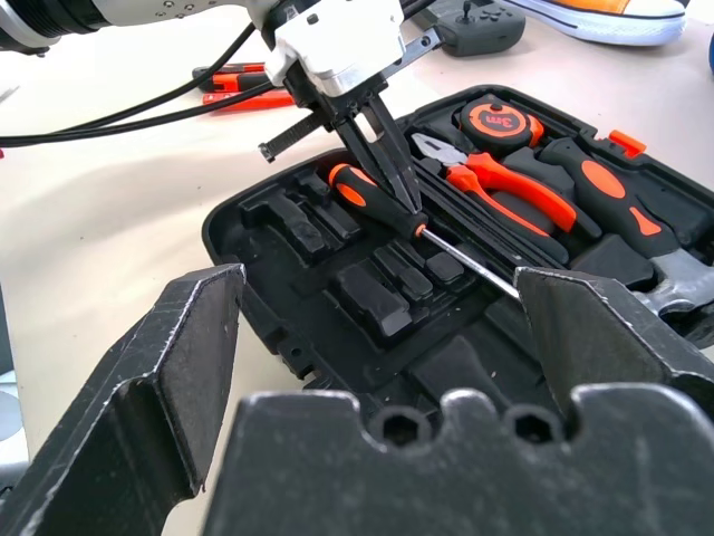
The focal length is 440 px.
Input: If I drew a straight line from point x=153, y=230 to the black-and-orange screwdriver located at x=363, y=193, how long would it be?
Output: The real-world distance between point x=153, y=230 and the black-and-orange screwdriver located at x=363, y=193 is approximately 0.148 metres.
Input: How far from the camera would you say the black-and-orange screwdriver located at x=363, y=193 is?
Output: Seen from the camera, the black-and-orange screwdriver located at x=363, y=193 lies at a depth of 0.289 metres.
Input: Is distance camera to point x=668, y=106 smaller than 0.2 metres? True or false?
Output: False
Input: Measure point x=668, y=106 to point x=629, y=155, straight line.
Output: The direct distance between point x=668, y=106 and point x=629, y=155 works out to 0.150 metres.
Input: which one is more distant point x=153, y=230 or point x=50, y=360
Output: Looking at point x=153, y=230 and point x=50, y=360, the one further back is point x=153, y=230.
Input: how much deeper in the frame is point x=536, y=26 than point x=292, y=60
Output: From the camera, point x=536, y=26 is more distant than point x=292, y=60 by 0.318 metres.
